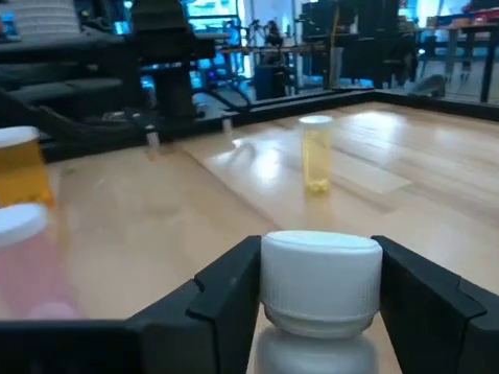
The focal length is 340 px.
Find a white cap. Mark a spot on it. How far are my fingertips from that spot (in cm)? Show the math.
Where the fingertips would meet: at (319, 249), depth ≈ 10.9 cm
White cap: at (322, 265), depth ≈ 8.3 cm
Ahead = object depth - fingertip depth = 8.3 - 10.9 = -2.6 cm
Right of the fingertips ≈ -0.2 cm
Down from the fingertips ≈ 0.0 cm
Straight-line distance = sqrt(ahead^2 + right^2 + down^2) = sqrt((-2.6)^2 + (-0.2)^2 + 0.0^2) = 2.6 cm
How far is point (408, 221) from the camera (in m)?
0.238
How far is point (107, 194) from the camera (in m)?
0.317
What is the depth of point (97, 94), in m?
0.624
